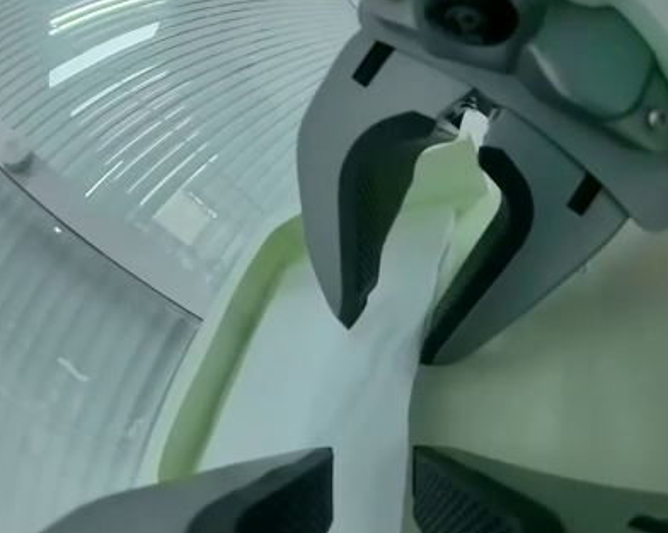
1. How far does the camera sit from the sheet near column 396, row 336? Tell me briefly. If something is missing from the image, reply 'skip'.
136mm.
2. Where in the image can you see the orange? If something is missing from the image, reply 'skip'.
skip
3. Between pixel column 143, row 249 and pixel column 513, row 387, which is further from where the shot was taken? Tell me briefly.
Farther: pixel column 143, row 249
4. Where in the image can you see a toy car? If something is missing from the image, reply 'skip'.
skip
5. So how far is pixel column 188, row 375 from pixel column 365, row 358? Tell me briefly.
133mm or so.
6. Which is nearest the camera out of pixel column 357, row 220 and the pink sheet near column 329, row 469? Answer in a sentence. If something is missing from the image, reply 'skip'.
skip
